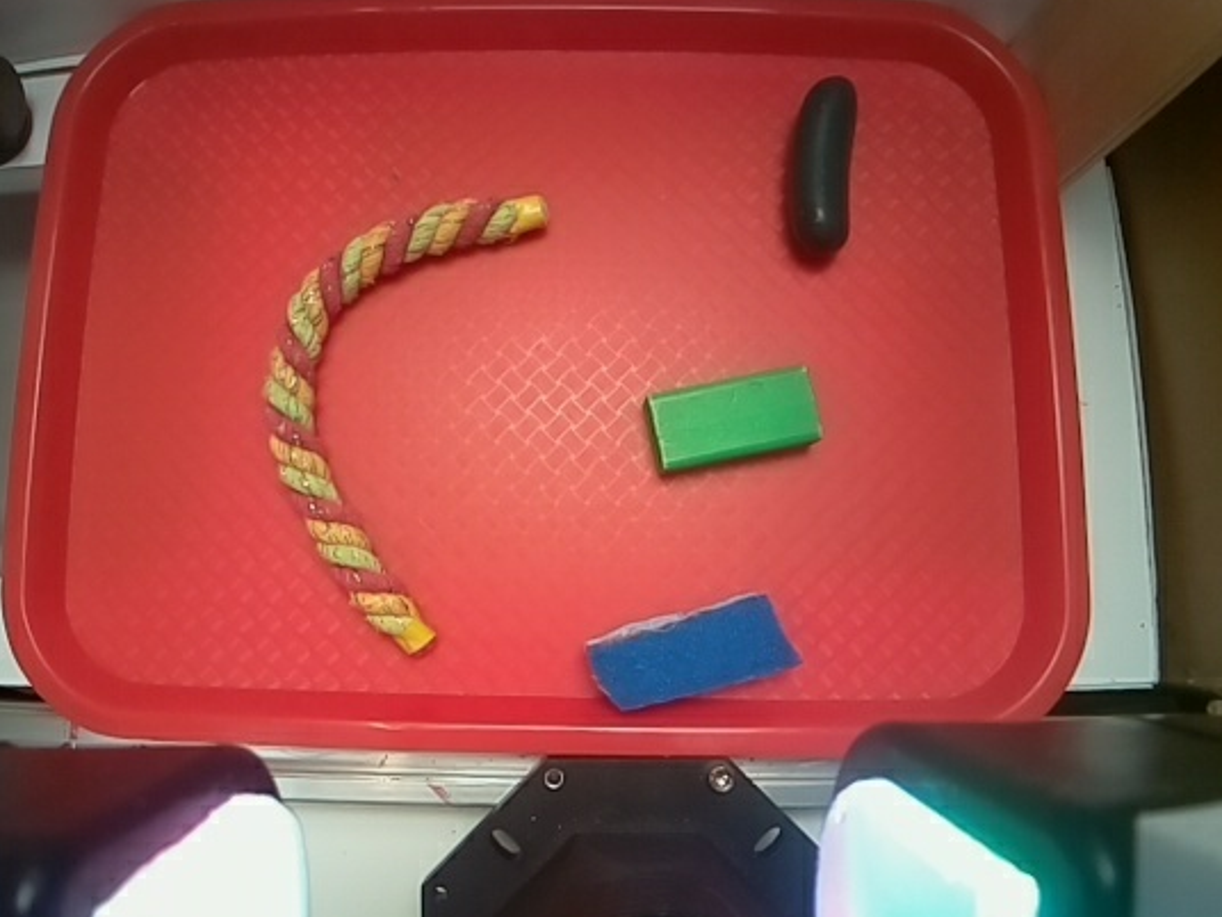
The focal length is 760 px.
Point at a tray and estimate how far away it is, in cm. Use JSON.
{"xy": [546, 708], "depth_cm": 26.8}
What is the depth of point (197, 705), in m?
0.270
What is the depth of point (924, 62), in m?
0.292
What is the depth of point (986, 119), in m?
0.289
